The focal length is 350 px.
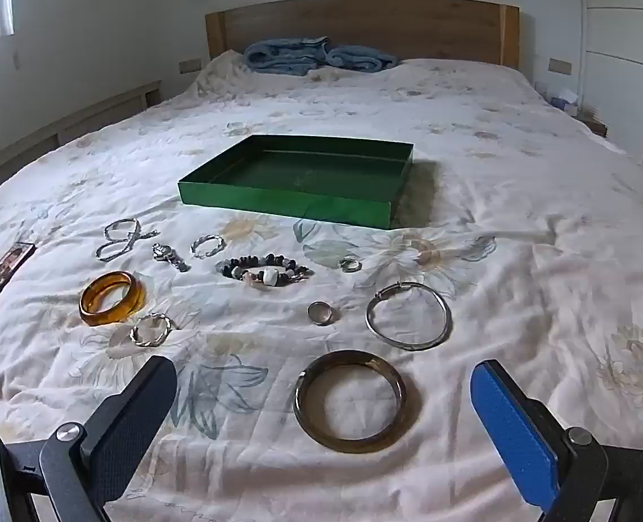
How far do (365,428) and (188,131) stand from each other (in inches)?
35.19

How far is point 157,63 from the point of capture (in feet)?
6.333

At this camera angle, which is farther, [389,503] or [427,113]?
[427,113]

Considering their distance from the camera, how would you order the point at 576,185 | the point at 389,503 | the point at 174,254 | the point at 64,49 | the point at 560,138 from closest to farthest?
1. the point at 389,503
2. the point at 174,254
3. the point at 576,185
4. the point at 560,138
5. the point at 64,49

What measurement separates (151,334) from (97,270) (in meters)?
0.163

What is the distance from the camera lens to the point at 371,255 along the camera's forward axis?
34.3 centimetres

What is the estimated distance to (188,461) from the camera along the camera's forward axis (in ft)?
0.617

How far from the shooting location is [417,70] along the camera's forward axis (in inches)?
54.90

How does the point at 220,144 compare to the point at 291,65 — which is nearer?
the point at 220,144

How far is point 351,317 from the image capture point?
27.9cm

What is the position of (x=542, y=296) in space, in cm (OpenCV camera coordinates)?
(20.4, 3.3, 27.4)

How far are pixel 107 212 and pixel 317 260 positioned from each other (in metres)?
0.373

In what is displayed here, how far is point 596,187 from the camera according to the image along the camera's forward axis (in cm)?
45.3

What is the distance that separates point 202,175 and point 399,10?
5.613 feet

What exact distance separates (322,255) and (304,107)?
777 mm

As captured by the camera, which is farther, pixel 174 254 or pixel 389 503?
pixel 174 254

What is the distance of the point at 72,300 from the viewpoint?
319mm

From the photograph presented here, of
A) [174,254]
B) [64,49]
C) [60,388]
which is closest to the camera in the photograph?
[60,388]

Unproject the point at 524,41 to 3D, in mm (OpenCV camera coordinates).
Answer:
(1203, -1306, 1498)

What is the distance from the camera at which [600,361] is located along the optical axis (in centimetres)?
20.7

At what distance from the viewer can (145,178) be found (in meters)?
0.587

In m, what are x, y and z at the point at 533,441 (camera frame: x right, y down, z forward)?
(0.049, 0.042, 0.062)

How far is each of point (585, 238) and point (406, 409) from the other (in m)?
0.321
